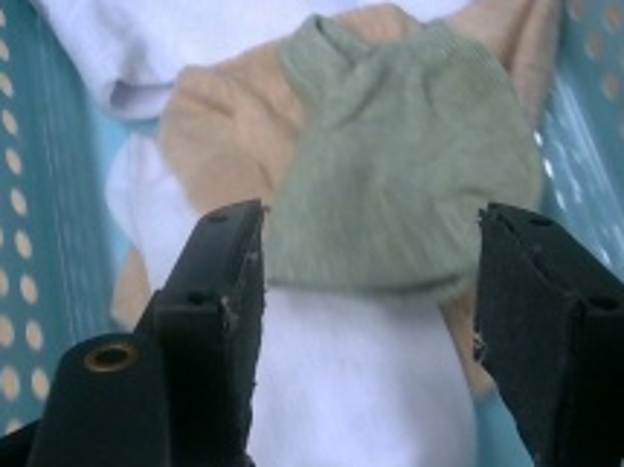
Q: From the camera's point of view, is point (88, 320) or point (346, 343) farther away?
A: Point (88, 320)
Q: From the camera's point of view, is point (413, 1) or point (137, 430) farther away?
A: Point (413, 1)
Q: From the camera's point of view, is point (401, 210) or point (30, 79) farther away?
A: Point (30, 79)
Q: Depth reading at point (349, 117)?
A: 18cm
Q: How distant is point (413, 1) from point (349, 117)?
A: 8cm
Q: Please estimate how far point (401, 210) lies from point (137, 430).
A: 12cm
